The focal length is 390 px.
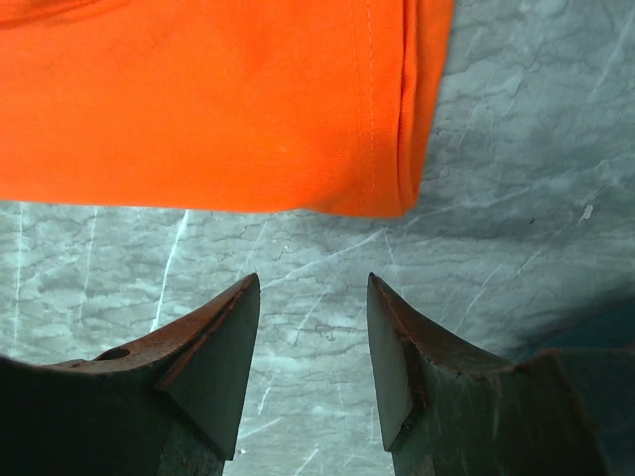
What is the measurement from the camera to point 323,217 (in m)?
0.174

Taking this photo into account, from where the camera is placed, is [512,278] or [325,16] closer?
[325,16]

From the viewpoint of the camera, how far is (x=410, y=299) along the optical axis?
0.636ft

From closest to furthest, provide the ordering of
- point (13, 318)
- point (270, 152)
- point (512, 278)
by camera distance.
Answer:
point (270, 152)
point (512, 278)
point (13, 318)

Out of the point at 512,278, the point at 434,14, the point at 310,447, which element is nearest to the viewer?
the point at 434,14

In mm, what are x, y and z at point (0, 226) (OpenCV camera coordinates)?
(-162, -5, 192)

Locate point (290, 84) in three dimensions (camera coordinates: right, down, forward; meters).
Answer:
(-0.013, -0.055, 0.140)

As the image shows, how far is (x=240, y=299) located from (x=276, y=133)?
68mm

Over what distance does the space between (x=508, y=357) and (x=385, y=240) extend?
100 millimetres

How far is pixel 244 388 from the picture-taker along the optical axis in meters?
0.124

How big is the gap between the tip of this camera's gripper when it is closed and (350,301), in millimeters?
54

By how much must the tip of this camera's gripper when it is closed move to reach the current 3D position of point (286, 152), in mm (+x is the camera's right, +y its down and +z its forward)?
(-10, -52, 5)

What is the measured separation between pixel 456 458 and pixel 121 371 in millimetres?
50

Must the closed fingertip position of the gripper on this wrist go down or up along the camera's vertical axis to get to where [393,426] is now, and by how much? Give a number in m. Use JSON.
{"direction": "down", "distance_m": 0.025}

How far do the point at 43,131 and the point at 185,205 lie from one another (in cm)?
6.4

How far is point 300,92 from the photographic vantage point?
0.142 meters

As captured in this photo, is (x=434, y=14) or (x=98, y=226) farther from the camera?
(x=98, y=226)

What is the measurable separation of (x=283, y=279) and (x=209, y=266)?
0.122ft

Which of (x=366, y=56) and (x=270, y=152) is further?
(x=270, y=152)

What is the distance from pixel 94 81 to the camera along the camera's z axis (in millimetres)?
148

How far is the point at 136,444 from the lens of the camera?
6.0 centimetres

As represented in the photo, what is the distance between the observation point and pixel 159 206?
0.574 ft

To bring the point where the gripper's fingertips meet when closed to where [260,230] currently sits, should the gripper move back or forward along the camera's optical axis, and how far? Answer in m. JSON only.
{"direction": "forward", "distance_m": 0.031}

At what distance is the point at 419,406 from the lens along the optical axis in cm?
6.4

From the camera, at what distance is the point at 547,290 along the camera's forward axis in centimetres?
18.3

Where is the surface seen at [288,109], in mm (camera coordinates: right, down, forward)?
(-14, -47, 145)
